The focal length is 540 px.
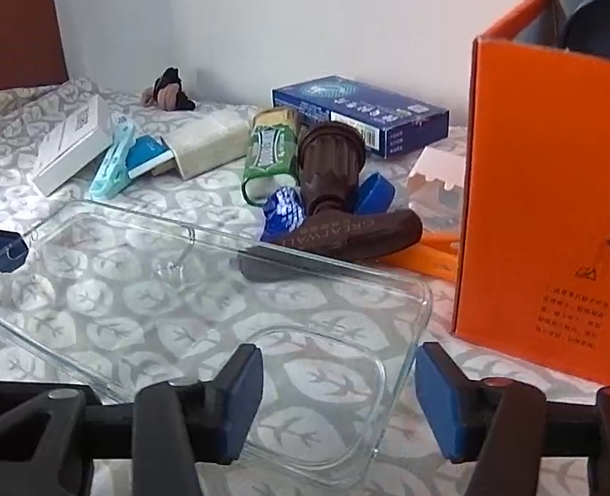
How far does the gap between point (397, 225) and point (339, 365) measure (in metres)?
0.06

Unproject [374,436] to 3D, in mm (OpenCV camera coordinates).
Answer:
(18, 51, 139)

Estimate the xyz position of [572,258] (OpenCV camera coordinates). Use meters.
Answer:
(0.071, 0.003, 0.132)

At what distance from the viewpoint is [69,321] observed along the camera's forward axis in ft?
0.61

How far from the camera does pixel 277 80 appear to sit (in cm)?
37.2

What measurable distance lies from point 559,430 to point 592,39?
0.11 meters

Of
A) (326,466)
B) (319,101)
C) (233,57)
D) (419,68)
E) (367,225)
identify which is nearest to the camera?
(326,466)

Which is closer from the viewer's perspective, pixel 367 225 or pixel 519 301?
pixel 519 301

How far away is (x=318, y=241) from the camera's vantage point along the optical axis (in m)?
0.20

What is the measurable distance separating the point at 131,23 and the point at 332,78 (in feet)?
0.61

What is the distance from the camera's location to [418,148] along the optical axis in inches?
10.76

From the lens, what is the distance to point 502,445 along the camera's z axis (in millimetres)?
69

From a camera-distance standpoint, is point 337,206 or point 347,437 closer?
point 347,437

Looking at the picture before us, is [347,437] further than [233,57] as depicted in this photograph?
No

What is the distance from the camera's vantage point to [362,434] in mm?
140

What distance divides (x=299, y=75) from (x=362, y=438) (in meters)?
0.28

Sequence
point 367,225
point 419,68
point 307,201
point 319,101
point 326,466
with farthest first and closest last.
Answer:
point 419,68
point 319,101
point 307,201
point 367,225
point 326,466

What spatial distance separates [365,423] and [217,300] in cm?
7.4

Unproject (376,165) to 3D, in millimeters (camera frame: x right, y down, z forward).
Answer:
(35, -41, 266)

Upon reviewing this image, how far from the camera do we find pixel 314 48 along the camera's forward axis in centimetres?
34.7

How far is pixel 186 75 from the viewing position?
402mm

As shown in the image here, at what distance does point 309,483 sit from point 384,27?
0.28 m

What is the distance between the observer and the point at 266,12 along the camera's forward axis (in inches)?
13.62
